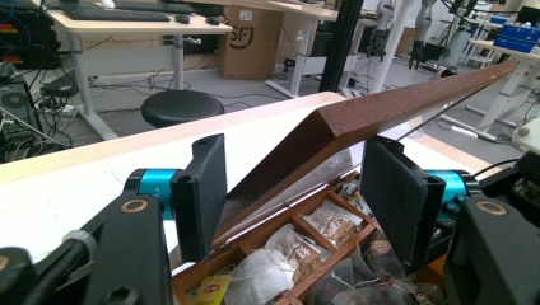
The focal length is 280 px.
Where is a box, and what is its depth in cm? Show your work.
Position in the image: (248, 46)
Edges: (219, 39), (277, 49)
Size in pixels = √((277 - 219)² + (49 - 39)²) = 59 px
True size ≈ 55.7 cm
Depth = focal length × true size / size in pixels = 280 × 55.7 / 59 = 264.3 cm
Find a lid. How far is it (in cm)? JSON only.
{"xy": [345, 122], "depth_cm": 7.5}
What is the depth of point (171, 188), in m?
0.077
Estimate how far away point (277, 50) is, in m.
2.700
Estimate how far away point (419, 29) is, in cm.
271.1
